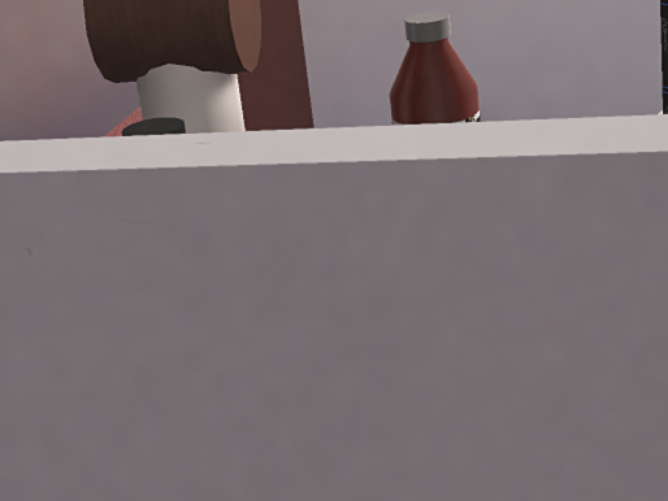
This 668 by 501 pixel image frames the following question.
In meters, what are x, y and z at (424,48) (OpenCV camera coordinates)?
(0.060, -0.134, 0.854)

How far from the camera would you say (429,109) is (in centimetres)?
85.3

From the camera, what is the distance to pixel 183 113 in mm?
814

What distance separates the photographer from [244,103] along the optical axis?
274.3cm

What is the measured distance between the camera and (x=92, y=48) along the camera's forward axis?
797 mm

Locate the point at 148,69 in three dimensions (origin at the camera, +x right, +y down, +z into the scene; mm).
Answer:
(-117, -115, 808)

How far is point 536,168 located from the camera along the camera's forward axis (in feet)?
0.738

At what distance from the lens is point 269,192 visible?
0.783 ft

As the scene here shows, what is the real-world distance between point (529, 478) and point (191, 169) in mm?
88

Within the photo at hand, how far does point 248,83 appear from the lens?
9.087 feet

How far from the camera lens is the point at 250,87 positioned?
2778mm

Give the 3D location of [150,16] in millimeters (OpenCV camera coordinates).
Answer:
(-112, -144, 782)

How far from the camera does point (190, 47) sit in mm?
788
